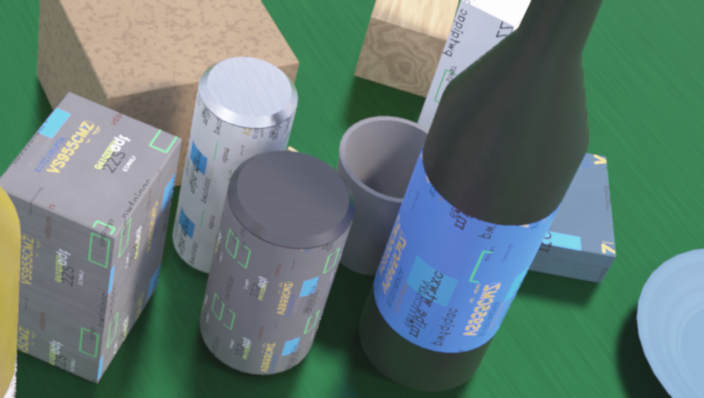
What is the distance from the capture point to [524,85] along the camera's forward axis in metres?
0.601

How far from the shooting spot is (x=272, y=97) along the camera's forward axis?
0.693 metres

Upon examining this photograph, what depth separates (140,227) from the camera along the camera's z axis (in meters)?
0.662

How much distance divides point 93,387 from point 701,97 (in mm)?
517

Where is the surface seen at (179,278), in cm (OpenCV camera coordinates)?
(-10.1, 4.7, 77.0)

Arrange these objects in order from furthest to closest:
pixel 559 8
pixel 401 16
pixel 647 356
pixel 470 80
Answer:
1. pixel 401 16
2. pixel 647 356
3. pixel 470 80
4. pixel 559 8

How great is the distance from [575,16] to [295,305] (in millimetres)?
218

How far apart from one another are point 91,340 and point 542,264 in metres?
0.295

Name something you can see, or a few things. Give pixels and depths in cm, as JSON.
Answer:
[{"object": "box", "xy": [89, 230], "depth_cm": 62.2}]

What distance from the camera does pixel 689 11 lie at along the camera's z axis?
1052mm

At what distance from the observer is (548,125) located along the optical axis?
23.96 inches

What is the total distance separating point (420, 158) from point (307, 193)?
2.37 inches

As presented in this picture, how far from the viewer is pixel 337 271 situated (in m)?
0.799

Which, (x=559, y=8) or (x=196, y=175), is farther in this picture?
(x=196, y=175)

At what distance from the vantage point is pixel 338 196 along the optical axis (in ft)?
2.206

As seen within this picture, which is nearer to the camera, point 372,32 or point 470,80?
point 470,80

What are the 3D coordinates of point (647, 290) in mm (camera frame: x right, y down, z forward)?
(184, 57, 816)

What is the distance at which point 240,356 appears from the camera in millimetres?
722
